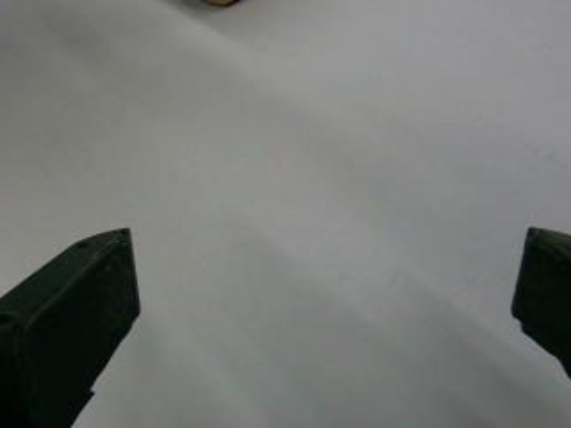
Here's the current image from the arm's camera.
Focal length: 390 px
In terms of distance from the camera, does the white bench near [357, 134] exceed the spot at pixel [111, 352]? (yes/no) yes
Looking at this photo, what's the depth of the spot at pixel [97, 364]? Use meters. That's 0.075 m.
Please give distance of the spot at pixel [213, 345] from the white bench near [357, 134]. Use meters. 0.102 m
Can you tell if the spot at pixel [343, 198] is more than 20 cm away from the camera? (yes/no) no
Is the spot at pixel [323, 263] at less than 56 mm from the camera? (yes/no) no
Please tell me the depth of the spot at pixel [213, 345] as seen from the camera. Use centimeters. I'd say 12.5 cm.
